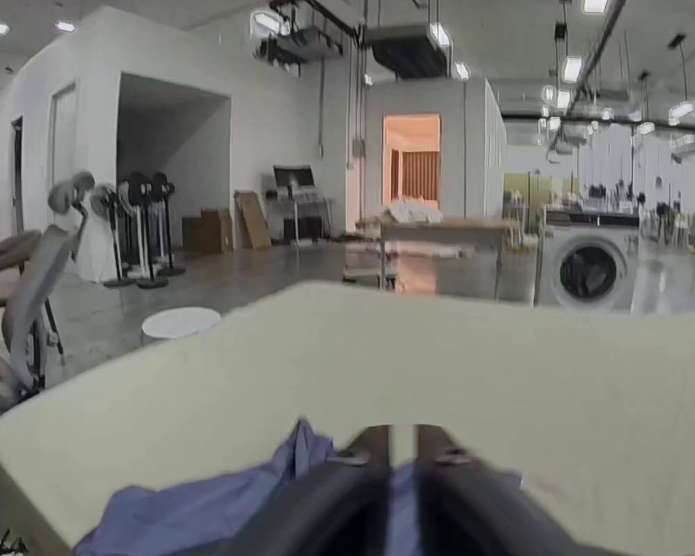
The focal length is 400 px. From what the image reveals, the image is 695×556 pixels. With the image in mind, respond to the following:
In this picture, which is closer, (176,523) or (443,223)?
(176,523)

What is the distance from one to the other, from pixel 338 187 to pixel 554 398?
266.70 inches

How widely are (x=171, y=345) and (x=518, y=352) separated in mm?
787

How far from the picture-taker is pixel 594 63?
5795 mm

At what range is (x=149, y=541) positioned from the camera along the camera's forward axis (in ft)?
1.028

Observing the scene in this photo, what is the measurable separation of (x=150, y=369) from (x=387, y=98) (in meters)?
7.485

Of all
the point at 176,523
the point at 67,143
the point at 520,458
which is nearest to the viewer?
the point at 176,523

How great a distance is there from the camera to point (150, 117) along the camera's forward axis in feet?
19.948

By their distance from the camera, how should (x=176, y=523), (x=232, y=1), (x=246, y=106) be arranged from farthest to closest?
(x=232, y=1) > (x=246, y=106) > (x=176, y=523)

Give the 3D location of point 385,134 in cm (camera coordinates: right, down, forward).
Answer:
(70.9, -282.0, 737.7)

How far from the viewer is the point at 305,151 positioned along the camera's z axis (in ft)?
23.527

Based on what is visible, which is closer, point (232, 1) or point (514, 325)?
point (514, 325)

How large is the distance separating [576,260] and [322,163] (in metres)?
5.750

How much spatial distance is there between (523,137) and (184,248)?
744.8cm

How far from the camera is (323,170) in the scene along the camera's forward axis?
23.482 feet

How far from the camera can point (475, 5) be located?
7028 millimetres

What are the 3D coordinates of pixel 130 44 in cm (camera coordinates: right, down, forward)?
(-268.5, -269.1, 374.8)

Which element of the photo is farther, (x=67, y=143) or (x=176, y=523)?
(x=67, y=143)

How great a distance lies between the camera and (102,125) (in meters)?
3.704

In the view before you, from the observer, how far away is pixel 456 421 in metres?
0.578

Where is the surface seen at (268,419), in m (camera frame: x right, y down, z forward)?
(-0.129, 0.223, 0.596)

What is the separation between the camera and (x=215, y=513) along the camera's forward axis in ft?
1.232

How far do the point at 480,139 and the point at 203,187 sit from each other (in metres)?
4.864
